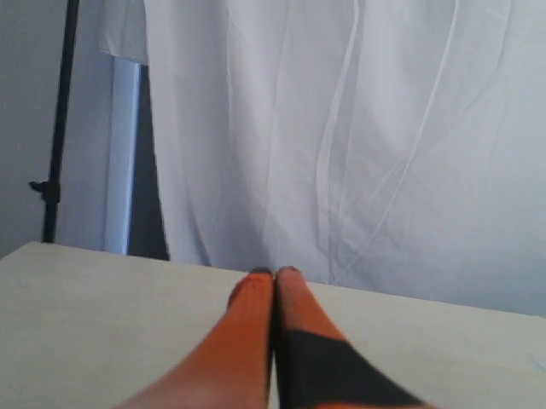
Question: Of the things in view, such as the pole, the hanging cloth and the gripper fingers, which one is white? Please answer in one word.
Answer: Cloth

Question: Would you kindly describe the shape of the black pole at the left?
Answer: Long, thin and straight

Question: Has the white curtain at <384, 128> got more than 30 cm of space between it and the camera? Reply YES or NO.
Answer: YES

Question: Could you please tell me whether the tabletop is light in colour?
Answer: Yes, it is light.

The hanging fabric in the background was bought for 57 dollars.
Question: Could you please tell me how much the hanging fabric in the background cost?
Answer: The hanging fabric cost 57 dollars.

